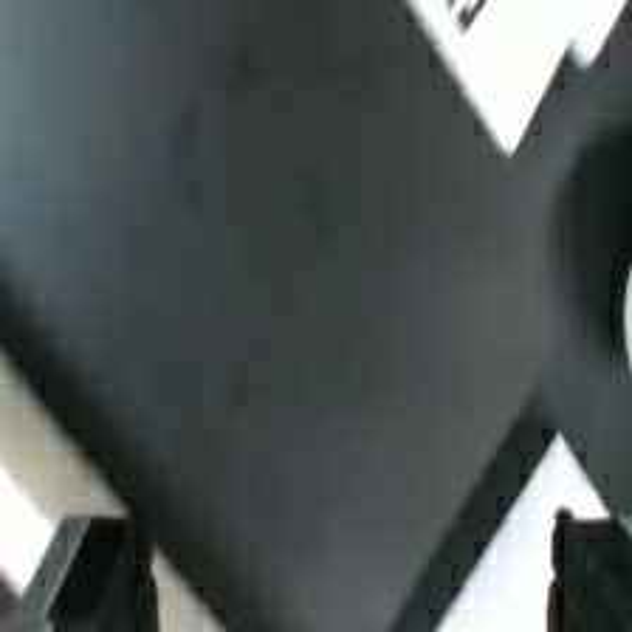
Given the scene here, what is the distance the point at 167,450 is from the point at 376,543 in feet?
0.341

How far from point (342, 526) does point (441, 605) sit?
5.7 centimetres

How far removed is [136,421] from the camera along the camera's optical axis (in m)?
0.208

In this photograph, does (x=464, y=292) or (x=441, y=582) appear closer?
(x=464, y=292)

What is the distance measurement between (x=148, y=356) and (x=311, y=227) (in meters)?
0.082

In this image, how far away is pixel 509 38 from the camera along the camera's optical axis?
0.179 m

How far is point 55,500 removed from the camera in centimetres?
18.6

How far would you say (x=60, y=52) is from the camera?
18.0 centimetres

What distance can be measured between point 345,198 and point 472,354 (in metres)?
0.071

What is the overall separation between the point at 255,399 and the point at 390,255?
0.072 m

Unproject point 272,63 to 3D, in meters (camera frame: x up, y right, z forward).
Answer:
(0.056, -0.020, 0.181)

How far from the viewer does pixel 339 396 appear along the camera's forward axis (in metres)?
0.207

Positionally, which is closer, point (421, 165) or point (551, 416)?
point (421, 165)

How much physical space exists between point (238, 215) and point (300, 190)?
2.7cm

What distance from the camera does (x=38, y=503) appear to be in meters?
0.180

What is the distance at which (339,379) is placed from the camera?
205 mm

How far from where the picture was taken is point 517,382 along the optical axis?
0.676 ft

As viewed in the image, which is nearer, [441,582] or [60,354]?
[60,354]

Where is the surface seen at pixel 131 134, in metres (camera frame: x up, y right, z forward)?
(0.041, -0.078, 0.185)

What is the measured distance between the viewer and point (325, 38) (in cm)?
17.9

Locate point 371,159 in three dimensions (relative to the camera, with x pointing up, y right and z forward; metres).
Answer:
(0.036, 0.021, 0.188)
